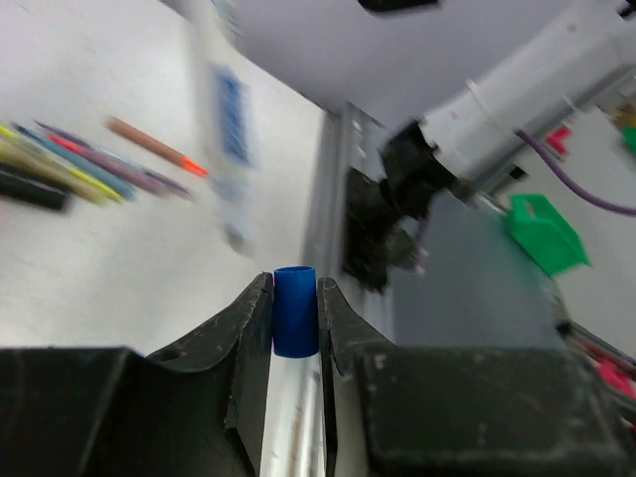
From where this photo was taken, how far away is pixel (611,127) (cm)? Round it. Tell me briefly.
The depth of pixel (611,127) is 136 cm.
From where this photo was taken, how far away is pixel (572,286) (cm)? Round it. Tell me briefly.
The depth of pixel (572,286) is 97 cm.
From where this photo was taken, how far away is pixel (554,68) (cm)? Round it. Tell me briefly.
The depth of pixel (554,68) is 35 cm.
